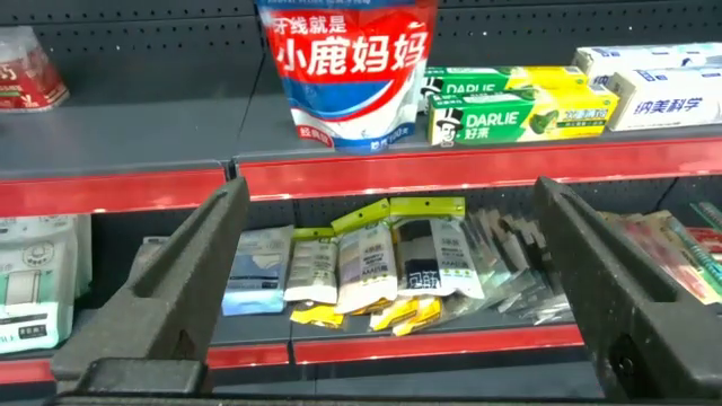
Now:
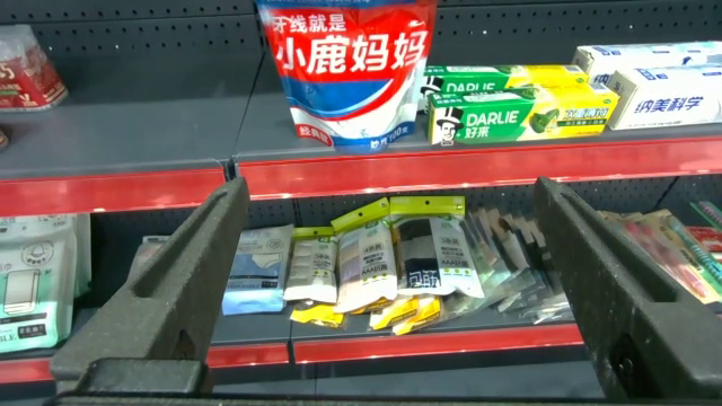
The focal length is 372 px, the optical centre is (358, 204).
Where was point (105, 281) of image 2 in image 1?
[106, 281]
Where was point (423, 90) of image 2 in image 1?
[423, 91]
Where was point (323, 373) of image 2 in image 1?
[323, 374]
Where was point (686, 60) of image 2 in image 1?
[685, 61]
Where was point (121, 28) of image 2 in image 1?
[122, 30]
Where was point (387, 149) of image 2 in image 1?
[387, 150]
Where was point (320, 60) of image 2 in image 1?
[321, 61]
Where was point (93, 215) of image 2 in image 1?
[93, 216]
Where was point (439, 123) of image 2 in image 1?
[439, 124]
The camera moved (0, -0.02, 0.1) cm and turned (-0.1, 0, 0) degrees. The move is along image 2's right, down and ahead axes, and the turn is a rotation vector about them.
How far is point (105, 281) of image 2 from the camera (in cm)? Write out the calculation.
In image 1: (106, 281)
Lens distortion: small
Without the rotation = (106, 281) rotated by (0.1, 0, 0) degrees = (106, 280)
Shift in x = 106 − 105 = 1 px, too small to triangulate
Depth ≈ 78.2 cm
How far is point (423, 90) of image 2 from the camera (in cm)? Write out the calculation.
In image 1: (423, 91)
Lens distortion: small
Without the rotation = (423, 91) rotated by (0.1, 0, 0) degrees = (423, 90)
Shift in x = 423 − 423 = 0 px, too small to triangulate
Depth ≈ 39.4 cm
